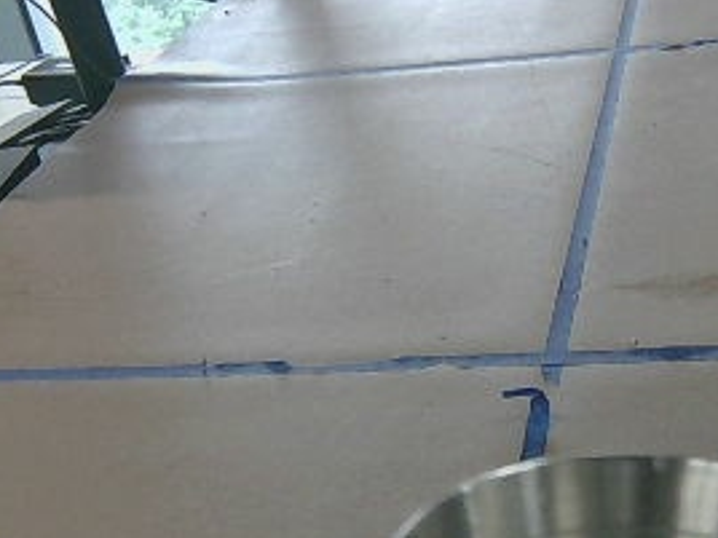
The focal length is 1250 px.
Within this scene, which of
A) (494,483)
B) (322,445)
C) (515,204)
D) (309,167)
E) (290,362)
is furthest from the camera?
(309,167)

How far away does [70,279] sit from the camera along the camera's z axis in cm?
74.5

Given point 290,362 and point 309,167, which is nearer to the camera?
point 290,362

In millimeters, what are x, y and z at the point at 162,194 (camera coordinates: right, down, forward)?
(-125, -48, 830)

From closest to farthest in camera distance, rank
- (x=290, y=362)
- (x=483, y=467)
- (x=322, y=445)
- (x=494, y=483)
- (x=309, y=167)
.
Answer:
(x=494, y=483) → (x=483, y=467) → (x=322, y=445) → (x=290, y=362) → (x=309, y=167)

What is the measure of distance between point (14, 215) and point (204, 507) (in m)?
0.38

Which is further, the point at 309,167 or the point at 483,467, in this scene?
the point at 309,167

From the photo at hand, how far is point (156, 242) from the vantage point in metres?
0.77

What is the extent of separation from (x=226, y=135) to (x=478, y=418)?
1.370 ft

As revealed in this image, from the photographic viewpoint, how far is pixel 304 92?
3.104 feet

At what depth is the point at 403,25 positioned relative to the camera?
103.6 centimetres

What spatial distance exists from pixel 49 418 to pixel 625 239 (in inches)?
11.91

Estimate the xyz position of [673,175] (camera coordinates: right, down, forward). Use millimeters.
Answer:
(181, -55, 707)

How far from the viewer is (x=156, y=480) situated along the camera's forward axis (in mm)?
552

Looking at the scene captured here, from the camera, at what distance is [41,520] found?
1.788 feet

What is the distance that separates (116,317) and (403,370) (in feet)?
0.60

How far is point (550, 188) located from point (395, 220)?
3.64 inches

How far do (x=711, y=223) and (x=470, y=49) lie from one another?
14.11 inches

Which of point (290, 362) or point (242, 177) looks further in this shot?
point (242, 177)

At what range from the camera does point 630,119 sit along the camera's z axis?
78.7 cm

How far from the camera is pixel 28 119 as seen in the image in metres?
1.21

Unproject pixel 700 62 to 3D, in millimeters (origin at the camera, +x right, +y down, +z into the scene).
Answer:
(235, -143, 845)

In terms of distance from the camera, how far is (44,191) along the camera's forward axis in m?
0.87
